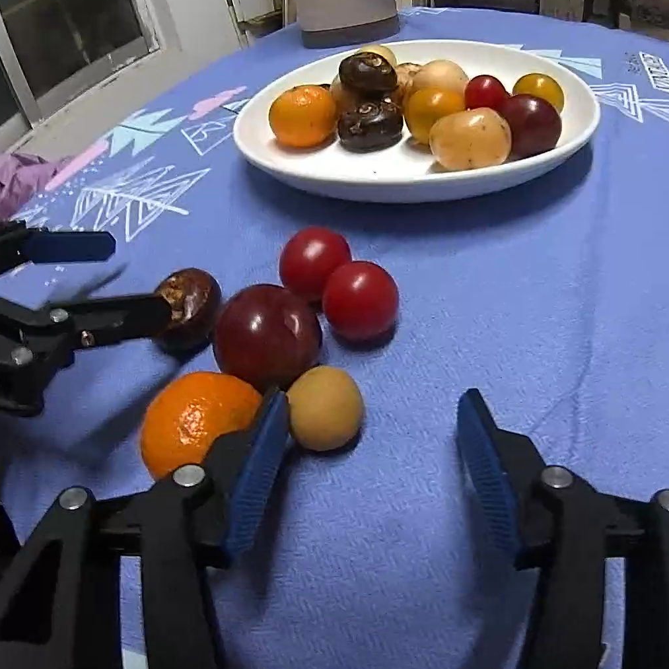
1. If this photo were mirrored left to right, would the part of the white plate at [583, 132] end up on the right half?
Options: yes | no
no
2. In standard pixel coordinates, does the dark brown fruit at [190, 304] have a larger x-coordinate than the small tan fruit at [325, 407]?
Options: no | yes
no
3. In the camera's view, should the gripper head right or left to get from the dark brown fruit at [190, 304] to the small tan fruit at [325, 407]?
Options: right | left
right
